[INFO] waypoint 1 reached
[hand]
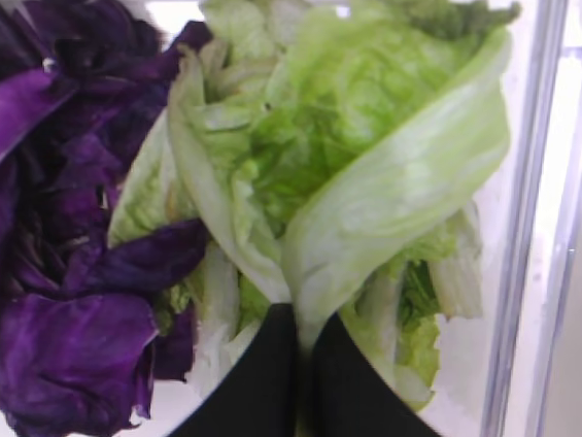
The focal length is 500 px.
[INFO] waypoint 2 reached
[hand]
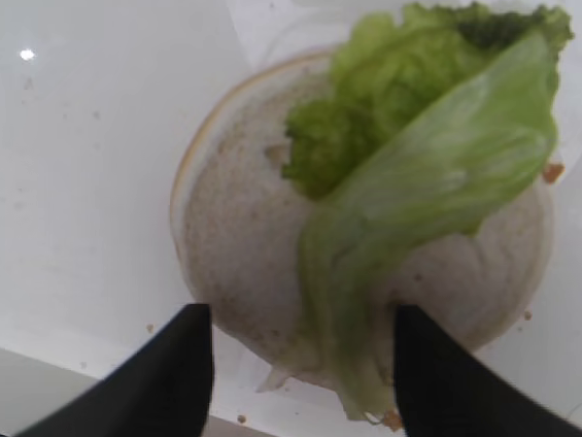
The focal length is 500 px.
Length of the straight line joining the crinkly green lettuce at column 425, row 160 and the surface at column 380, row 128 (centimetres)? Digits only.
1.1
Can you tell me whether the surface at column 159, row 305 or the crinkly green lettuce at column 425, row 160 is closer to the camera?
crinkly green lettuce at column 425, row 160
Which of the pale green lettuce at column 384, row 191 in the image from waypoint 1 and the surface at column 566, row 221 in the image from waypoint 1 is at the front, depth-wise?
pale green lettuce at column 384, row 191 in the image from waypoint 1
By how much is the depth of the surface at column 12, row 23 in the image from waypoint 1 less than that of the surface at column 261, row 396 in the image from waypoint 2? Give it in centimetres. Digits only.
4.5
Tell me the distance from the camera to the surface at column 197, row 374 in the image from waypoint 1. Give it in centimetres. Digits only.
15.9
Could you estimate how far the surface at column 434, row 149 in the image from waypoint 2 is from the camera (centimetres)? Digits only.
9.5
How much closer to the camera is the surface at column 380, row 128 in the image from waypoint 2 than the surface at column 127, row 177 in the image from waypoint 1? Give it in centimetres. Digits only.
3.4
